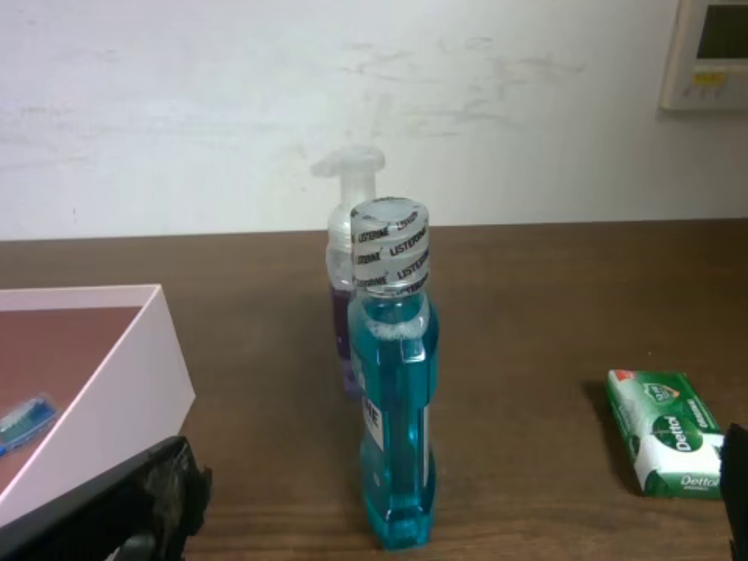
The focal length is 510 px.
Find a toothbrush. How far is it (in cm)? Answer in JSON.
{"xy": [7, 424], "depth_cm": 31.0}
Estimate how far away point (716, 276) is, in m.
0.534
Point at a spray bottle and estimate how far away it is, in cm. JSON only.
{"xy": [352, 169], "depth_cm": 58.8}
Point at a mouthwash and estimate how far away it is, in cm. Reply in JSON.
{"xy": [391, 391], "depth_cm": 21.1}
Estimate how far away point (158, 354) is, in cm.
30.6
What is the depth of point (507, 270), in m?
0.537
